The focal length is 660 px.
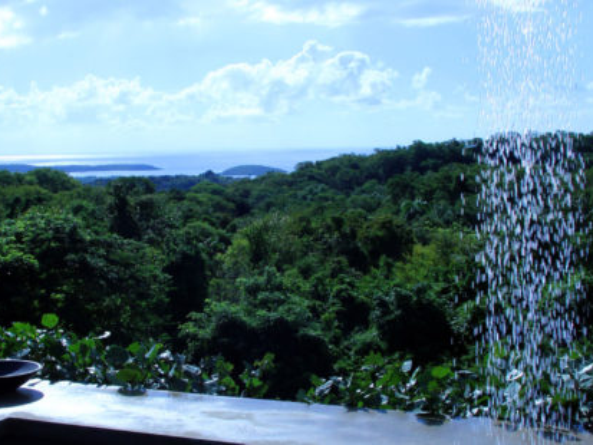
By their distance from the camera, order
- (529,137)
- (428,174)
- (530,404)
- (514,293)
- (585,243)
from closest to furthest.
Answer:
(530,404) → (529,137) → (514,293) → (585,243) → (428,174)

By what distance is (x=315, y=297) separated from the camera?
18243 mm

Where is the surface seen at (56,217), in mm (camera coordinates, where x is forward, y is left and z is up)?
(12928, 4803, 101)

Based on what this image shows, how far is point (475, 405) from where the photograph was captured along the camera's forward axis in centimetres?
275

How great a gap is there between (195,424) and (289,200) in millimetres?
40034

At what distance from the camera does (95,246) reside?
1322cm

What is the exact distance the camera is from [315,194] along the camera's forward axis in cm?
4505

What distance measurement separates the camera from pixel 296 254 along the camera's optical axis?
25.3 m

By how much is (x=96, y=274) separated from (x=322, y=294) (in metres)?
7.35

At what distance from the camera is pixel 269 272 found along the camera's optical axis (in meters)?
16.2

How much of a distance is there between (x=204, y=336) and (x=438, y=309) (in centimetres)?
477

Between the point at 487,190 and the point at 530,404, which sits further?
the point at 487,190

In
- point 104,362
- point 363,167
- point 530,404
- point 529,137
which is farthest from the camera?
point 363,167

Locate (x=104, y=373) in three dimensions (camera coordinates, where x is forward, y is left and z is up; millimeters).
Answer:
(3161, 938, -739)

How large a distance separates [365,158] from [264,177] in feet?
32.2

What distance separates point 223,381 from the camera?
10.7ft

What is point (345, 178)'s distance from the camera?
162 ft

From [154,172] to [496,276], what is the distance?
56.4 meters

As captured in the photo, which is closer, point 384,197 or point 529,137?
point 529,137

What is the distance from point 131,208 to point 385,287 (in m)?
12.0

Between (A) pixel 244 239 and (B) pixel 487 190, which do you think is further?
(A) pixel 244 239

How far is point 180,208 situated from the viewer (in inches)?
1298

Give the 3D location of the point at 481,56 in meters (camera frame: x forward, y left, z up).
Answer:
(3.97, -1.09, 0.98)
